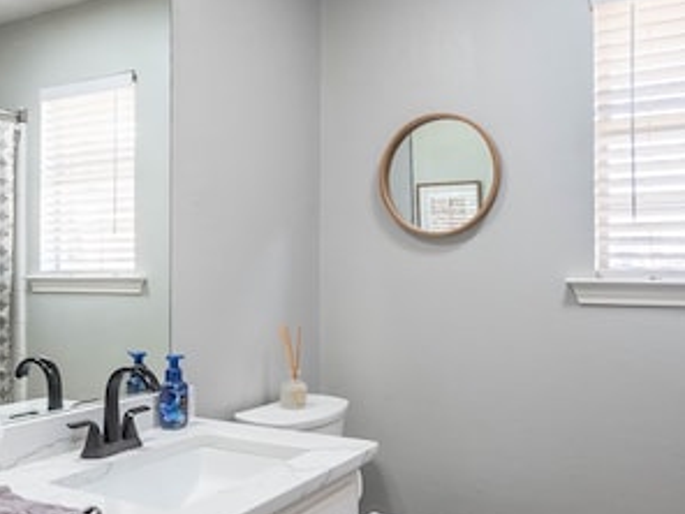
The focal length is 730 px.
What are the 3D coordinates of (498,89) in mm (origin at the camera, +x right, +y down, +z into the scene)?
(496, -538, 2422)

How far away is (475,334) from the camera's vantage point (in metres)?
2.46

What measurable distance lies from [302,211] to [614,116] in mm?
1050

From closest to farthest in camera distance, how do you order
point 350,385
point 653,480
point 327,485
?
point 327,485 → point 653,480 → point 350,385

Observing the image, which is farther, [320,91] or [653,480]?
[320,91]

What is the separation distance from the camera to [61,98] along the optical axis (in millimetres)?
1721

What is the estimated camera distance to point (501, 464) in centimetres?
241

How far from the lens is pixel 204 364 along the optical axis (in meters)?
2.12

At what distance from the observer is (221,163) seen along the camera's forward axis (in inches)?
86.4

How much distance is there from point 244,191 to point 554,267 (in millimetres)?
999

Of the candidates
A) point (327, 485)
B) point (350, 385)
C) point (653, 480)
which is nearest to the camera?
point (327, 485)

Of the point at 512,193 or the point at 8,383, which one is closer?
the point at 8,383

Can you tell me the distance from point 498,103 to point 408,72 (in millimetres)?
343

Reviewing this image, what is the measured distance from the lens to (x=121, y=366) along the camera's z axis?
184cm

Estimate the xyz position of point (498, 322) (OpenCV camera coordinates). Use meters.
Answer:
(0.50, 0.22, 2.42)

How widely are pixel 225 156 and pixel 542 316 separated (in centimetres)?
111

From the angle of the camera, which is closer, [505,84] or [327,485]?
[327,485]

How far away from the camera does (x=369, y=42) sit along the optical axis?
8.71 feet

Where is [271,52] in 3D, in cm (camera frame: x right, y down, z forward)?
(-24, -68, 245)

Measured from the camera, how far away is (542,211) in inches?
92.8

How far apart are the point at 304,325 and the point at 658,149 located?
1.26m

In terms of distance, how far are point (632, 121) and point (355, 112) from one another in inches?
36.3

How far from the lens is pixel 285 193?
2523mm
